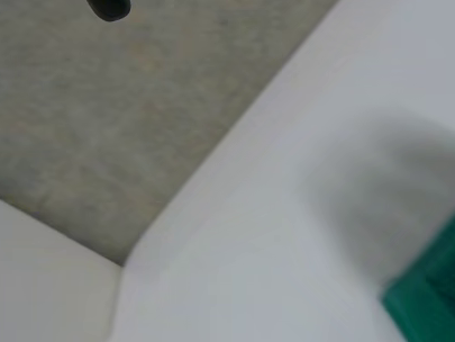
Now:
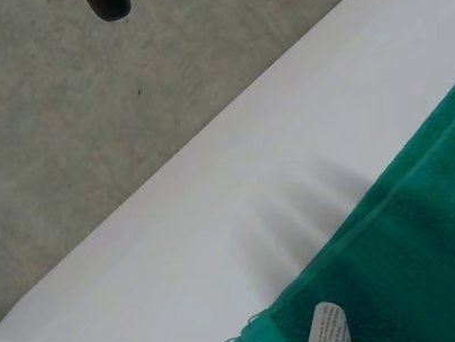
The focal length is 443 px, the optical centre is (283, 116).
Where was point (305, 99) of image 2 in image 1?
[415, 4]
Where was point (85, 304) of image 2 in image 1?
[205, 241]
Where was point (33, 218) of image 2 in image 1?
[139, 162]
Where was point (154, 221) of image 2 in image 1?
[260, 154]
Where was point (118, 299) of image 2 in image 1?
[239, 236]
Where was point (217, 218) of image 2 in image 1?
[334, 146]
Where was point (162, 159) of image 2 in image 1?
[255, 91]
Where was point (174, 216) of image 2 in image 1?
[282, 148]
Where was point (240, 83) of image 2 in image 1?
[328, 1]
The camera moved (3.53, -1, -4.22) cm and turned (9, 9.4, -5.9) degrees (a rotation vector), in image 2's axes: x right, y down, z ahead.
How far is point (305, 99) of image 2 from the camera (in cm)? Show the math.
In image 1: (415, 4)
Lens distortion: small
Without the rotation = (415, 4) rotated by (-9, -9.4, 5.9) degrees = (343, 88)
Parallax in x = 343 - 305 = 38 px
Pixels from centre = 343 - 283 = 60 px
Depth = (focal length · move right - pixels from centre · move ahead) / parallax = (443 · 3.53 - 60 · (-4.22)) / 38 = (1563.79 - (-253.2)) / 38 = 1816.99 / 38 = 47.8 cm
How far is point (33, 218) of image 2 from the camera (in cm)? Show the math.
In image 1: (139, 162)
Lens distortion: small
Without the rotation = (139, 162) rotated by (-9, -9.4, 5.9) degrees = (39, 219)
Parallax in x = 39 - 33 = 6 px, too small to triangulate
Depth by eye ≈ 58.9 cm
